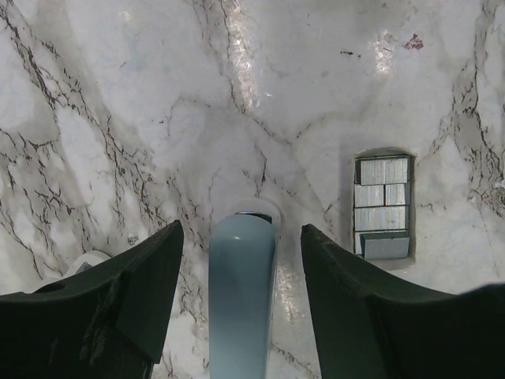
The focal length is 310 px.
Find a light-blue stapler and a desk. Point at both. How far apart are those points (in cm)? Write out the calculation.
Light-blue stapler: at (241, 300), depth ≈ 13.0 cm
Desk: at (118, 95), depth ≈ 16.8 cm
Gap in the image plane ≈ 12.0 cm
Depth gap = 16.8 - 13.0 = 3.8 cm
Straight-line distance = √(gap in the image plane² + depth gap²) = √(12.0² + 3.8²) = 12.6 cm
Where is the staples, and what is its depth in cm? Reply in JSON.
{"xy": [383, 207], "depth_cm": 15.6}
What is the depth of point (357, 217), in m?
0.159
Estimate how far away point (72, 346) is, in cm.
6.1
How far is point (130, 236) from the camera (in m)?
0.184
